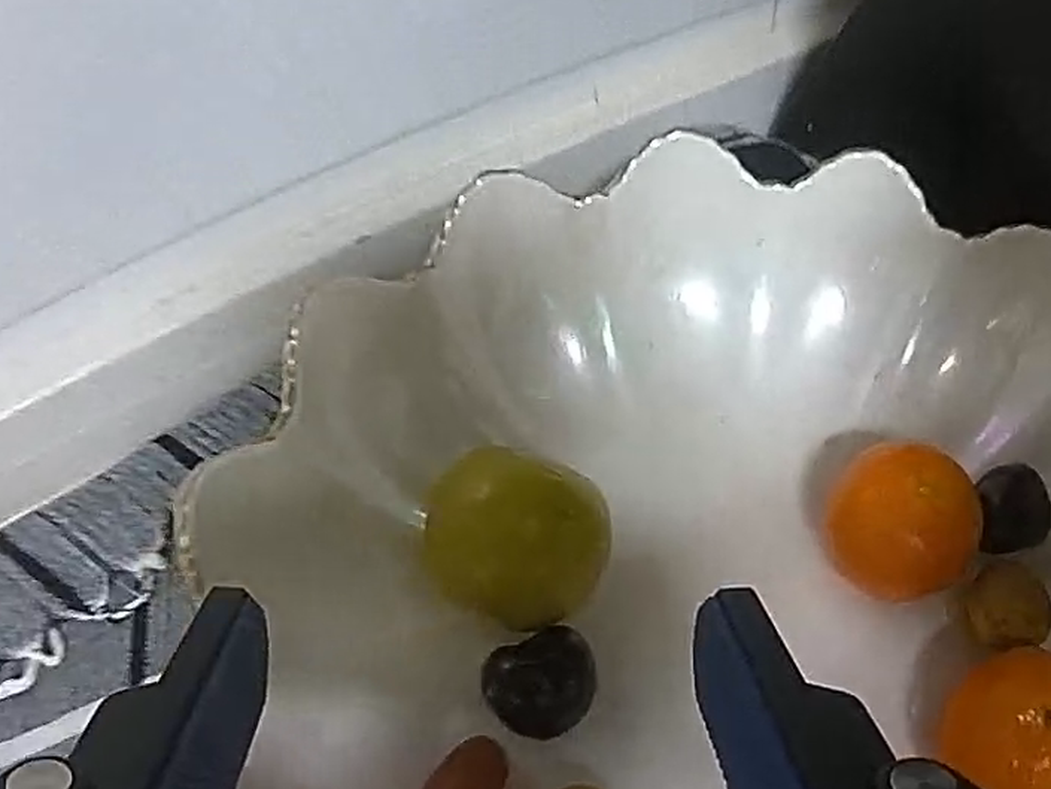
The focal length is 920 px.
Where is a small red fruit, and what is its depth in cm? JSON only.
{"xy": [462, 785], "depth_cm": 20.4}
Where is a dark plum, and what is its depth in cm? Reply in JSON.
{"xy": [540, 680], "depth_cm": 21.4}
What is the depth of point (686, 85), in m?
0.331
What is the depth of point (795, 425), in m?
0.274
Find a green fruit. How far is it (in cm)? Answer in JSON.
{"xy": [518, 534], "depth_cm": 21.8}
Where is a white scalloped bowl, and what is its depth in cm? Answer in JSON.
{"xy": [641, 315], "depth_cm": 27.6}
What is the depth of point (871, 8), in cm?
27.8
